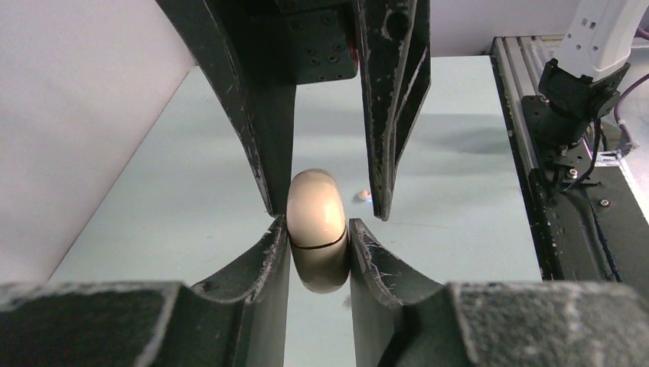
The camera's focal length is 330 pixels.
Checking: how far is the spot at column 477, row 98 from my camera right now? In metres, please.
0.626
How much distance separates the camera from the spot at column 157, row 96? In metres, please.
0.732
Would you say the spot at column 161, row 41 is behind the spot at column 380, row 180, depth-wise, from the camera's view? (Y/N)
Y
